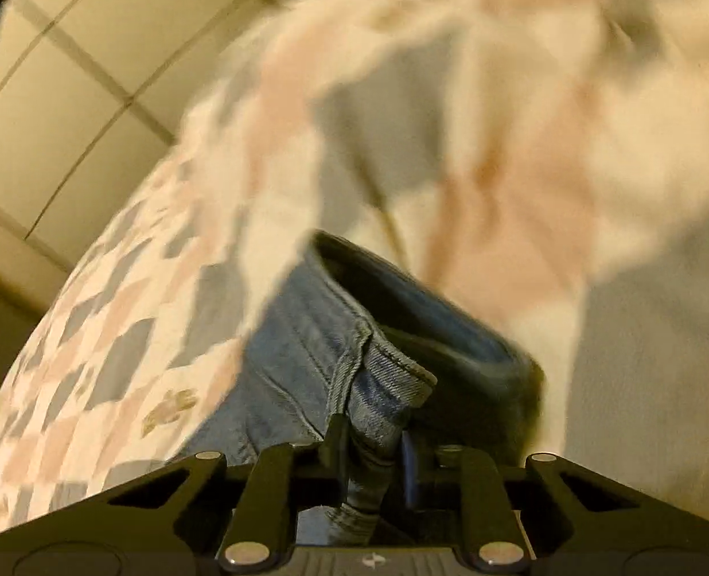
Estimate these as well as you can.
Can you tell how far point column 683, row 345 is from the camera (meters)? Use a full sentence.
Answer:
Seen from the camera, point column 683, row 345 lies at a depth of 0.138 m.
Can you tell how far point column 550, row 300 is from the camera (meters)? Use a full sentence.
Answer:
Seen from the camera, point column 550, row 300 lies at a depth of 0.191 m.
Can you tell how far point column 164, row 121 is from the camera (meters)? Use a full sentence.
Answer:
Seen from the camera, point column 164, row 121 lies at a depth of 1.845 m.
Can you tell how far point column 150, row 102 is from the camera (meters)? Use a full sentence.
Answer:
Seen from the camera, point column 150, row 102 lies at a depth of 1.765 m.
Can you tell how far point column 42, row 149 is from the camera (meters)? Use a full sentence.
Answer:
Seen from the camera, point column 42, row 149 lies at a depth of 1.628 m.
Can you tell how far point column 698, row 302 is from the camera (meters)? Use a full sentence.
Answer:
Seen from the camera, point column 698, row 302 lies at a depth of 0.135 m.
